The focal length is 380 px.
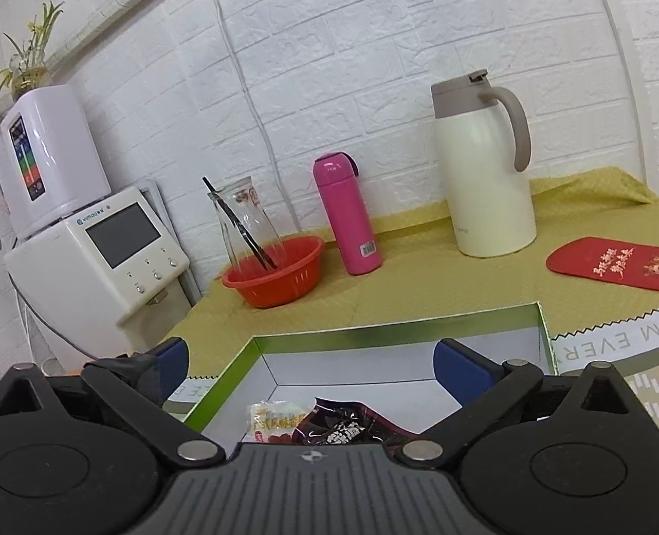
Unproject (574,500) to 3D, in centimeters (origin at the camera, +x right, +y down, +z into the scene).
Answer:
(3.5, 3.4, 3.9)

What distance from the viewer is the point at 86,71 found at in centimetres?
70.9

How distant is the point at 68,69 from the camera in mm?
715

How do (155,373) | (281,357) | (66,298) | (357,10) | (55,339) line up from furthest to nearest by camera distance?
(55,339) > (66,298) > (357,10) > (281,357) > (155,373)

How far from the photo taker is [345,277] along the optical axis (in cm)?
64.5

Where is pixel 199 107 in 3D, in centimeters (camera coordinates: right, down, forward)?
(-25.7, -31.6, 68.3)

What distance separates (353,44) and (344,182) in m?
0.24

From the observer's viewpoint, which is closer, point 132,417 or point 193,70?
point 132,417

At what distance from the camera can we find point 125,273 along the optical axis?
0.67 metres

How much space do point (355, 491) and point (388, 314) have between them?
448 mm

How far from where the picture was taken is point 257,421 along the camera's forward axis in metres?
0.32

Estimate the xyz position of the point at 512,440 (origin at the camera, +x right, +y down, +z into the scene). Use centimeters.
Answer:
(3.2, 3.0, 5.6)

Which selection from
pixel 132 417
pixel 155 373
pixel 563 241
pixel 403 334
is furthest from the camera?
pixel 563 241

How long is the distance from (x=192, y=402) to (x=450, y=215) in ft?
1.64

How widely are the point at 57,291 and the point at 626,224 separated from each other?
3.536ft

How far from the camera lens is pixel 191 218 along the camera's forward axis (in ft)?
2.63

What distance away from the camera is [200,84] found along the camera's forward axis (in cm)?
66.1

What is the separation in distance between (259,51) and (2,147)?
2.063 feet

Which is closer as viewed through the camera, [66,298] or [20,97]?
[20,97]

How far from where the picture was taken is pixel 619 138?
491 millimetres

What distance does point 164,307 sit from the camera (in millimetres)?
799

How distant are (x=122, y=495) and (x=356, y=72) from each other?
0.65 m

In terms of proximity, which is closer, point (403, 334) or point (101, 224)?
point (403, 334)
